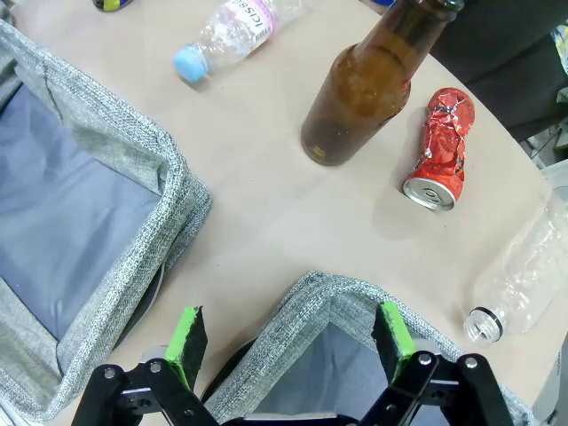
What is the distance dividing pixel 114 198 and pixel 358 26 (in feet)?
1.052

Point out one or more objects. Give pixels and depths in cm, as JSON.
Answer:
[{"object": "upright brown bottle", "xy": [368, 89], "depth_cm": 18.1}]

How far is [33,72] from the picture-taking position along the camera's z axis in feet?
0.544

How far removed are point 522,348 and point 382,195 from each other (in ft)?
0.889

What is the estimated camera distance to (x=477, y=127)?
0.326 m

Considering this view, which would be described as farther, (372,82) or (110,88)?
(110,88)

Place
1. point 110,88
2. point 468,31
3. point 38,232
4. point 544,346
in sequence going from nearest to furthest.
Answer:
point 38,232 → point 110,88 → point 544,346 → point 468,31

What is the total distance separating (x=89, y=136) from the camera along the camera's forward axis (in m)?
0.200

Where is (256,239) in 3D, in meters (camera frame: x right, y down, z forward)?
(-0.024, 0.017, 0.267)

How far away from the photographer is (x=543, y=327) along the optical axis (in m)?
0.304

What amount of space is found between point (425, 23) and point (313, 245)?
194mm

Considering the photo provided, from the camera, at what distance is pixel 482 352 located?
0.284 meters

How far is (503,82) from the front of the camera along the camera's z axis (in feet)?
1.741

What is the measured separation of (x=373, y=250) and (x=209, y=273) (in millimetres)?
145

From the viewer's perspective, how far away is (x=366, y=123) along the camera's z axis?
0.678 feet

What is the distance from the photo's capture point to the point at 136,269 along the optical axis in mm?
156

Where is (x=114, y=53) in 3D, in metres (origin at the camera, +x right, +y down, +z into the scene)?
(-0.179, -0.175, 0.273)

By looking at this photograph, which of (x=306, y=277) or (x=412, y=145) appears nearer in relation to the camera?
(x=306, y=277)
